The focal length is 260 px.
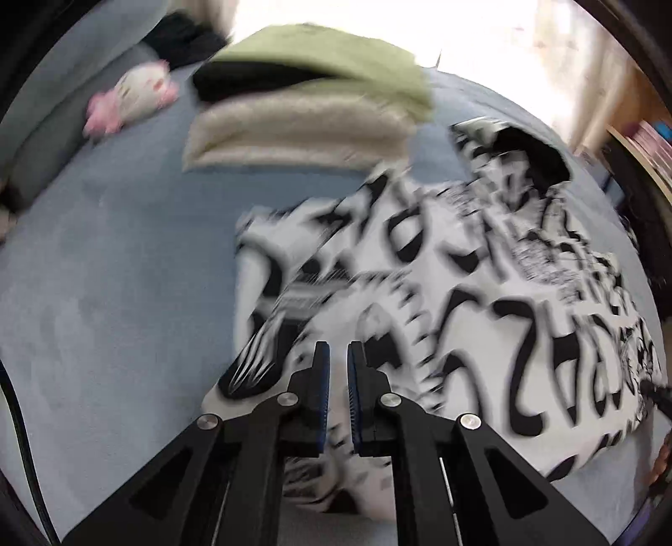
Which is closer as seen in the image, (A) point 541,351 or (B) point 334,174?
(A) point 541,351

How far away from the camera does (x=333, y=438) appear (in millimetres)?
134

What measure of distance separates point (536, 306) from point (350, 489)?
0.733 feet

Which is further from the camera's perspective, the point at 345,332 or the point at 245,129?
the point at 245,129

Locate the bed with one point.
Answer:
(105, 273)

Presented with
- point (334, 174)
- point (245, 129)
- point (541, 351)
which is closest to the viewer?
point (541, 351)

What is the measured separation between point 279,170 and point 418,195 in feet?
0.521

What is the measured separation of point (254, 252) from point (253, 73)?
7.12 inches

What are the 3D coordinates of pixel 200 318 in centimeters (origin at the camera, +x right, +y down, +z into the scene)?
(-10.2, 2.6, 17.7)

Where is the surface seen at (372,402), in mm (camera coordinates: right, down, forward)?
(13, 39, 79)

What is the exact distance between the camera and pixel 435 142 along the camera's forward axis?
1.144 feet

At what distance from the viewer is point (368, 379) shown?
0.300 feet

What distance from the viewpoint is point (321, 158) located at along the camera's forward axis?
0.806 ft

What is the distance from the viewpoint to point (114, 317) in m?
0.162

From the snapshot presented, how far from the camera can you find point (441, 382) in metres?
0.161

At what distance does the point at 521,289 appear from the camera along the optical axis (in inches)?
8.00

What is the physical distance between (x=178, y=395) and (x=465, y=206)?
32.9cm

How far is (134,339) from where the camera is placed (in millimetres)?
157
